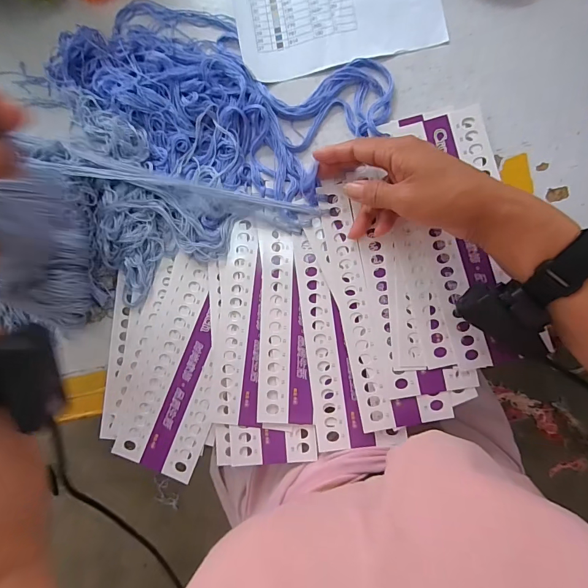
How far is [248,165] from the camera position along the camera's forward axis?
0.37 metres

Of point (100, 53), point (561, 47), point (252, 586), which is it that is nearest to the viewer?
point (252, 586)

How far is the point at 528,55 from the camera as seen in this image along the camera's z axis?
1.123 feet

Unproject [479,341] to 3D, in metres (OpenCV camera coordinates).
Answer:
(0.173, 0.044, 0.334)

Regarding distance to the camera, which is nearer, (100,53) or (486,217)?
(486,217)

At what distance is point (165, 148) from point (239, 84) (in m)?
0.10

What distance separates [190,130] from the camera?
37.2cm

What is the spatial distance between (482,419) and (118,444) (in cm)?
40.1

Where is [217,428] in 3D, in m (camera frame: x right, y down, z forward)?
(-0.077, 0.135, 0.359)

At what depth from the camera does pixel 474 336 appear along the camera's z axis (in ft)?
1.10

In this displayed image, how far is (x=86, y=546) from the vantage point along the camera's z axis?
3.768 ft

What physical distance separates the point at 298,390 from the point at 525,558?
0.22 meters

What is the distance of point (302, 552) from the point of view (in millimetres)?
196

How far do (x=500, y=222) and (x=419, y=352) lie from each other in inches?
5.33

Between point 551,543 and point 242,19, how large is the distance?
0.49 m

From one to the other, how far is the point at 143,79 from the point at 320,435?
403 mm

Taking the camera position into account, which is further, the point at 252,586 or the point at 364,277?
the point at 364,277

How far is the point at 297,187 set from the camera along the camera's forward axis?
0.36 metres

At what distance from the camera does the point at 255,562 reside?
196 mm

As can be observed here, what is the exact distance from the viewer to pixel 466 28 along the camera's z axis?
0.35 m

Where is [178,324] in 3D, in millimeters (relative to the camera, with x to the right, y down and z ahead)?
(-120, 32, 370)

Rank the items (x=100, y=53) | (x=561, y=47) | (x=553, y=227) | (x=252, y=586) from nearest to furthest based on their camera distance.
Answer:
(x=252, y=586), (x=553, y=227), (x=561, y=47), (x=100, y=53)
